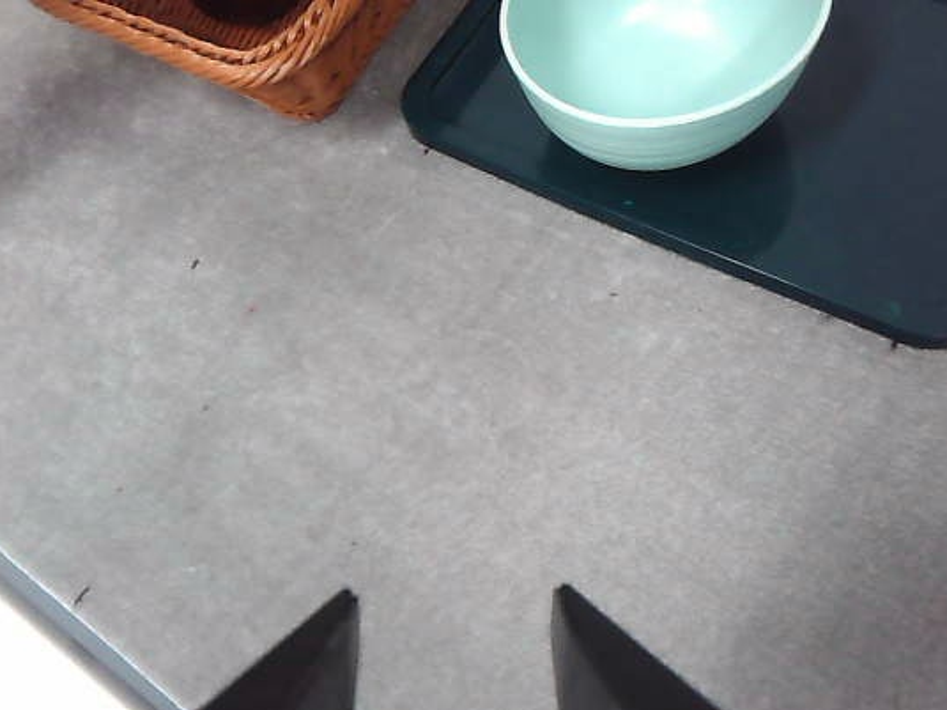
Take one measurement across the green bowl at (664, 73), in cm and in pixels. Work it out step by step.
Actual span ≈ 9.4 cm
Opposite edges: (521, 85), (793, 85)
Span in pixels = 793 − 521 = 272 px
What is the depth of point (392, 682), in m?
0.287
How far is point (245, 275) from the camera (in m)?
0.371
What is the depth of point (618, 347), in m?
0.314
